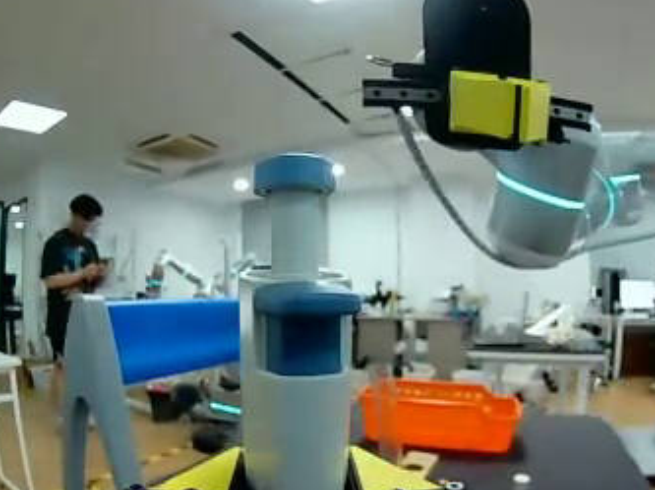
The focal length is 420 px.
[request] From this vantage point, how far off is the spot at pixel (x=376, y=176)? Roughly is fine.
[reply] Somewhere near 5.5 m.
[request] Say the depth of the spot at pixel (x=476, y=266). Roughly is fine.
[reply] About 5.2 m from the camera.
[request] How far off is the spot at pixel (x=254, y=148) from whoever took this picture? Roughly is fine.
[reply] Around 4.6 m.
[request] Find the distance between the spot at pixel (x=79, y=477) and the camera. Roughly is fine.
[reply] Its depth is about 0.3 m.
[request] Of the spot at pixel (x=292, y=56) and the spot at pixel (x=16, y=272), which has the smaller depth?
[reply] The spot at pixel (x=292, y=56) is closer.
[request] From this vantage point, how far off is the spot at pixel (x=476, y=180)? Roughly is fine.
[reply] Roughly 5.3 m.
